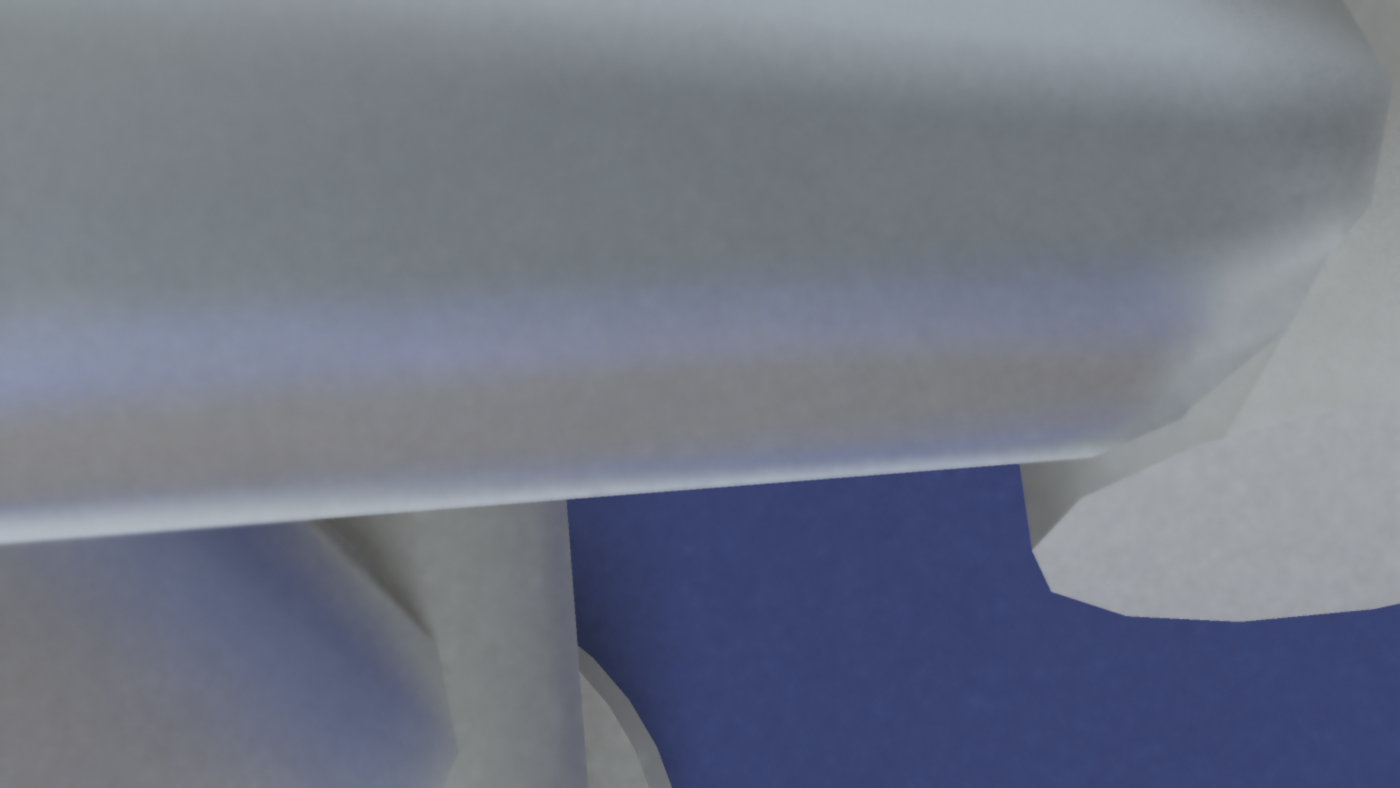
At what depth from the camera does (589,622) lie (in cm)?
51.4

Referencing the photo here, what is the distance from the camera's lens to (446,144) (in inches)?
8.87

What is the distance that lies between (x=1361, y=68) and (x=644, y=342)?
11.8 cm

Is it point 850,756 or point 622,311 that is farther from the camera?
point 850,756

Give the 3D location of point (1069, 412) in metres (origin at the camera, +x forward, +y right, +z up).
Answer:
(0.302, 0.042, -0.002)

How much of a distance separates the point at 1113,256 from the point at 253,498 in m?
0.102

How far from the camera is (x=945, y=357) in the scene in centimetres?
27.8

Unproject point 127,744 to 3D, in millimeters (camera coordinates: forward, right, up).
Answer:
(280, -61, -37)

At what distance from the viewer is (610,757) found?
18.44 inches

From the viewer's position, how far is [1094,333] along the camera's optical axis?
0.291m

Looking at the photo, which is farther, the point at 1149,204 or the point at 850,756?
the point at 850,756

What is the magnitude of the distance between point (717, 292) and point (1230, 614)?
15.9 cm

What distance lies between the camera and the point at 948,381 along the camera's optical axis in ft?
0.924

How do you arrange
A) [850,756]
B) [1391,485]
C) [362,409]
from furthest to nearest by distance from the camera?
[850,756] → [1391,485] → [362,409]

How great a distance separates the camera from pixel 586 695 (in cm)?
47.3

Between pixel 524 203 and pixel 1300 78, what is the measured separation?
0.118m

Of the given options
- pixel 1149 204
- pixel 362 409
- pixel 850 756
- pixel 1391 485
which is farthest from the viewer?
pixel 850 756

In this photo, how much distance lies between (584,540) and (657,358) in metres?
0.274

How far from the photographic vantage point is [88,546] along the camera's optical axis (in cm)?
25.9

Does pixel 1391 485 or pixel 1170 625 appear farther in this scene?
pixel 1170 625

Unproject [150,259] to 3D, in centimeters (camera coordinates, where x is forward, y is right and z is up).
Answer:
(20.8, -4.3, 1.1)

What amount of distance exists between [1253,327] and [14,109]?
0.531ft

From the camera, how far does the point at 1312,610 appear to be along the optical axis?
0.386 m
